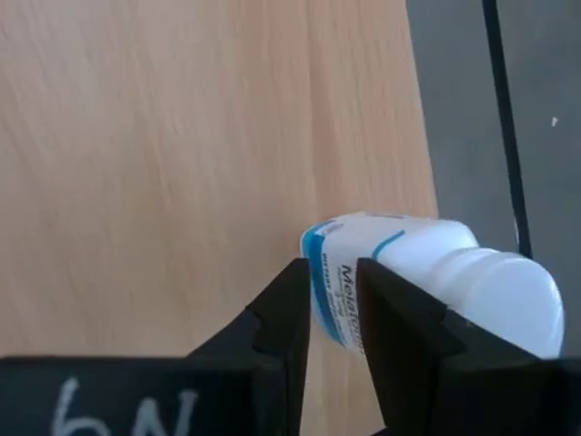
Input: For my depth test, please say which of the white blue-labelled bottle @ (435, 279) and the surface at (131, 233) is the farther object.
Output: My answer is the surface at (131, 233).
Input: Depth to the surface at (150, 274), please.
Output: Roughly 0.138 m from the viewpoint.
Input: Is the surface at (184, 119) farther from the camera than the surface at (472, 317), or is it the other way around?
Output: The surface at (184, 119) lies farther out.
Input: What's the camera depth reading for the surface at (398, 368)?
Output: Its depth is about 0.076 m.
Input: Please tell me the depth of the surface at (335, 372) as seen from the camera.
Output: Maybe 0.169 m.
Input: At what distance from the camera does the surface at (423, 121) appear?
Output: 0.182 m or so.
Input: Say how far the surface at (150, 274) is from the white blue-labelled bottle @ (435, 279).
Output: About 0.094 m.
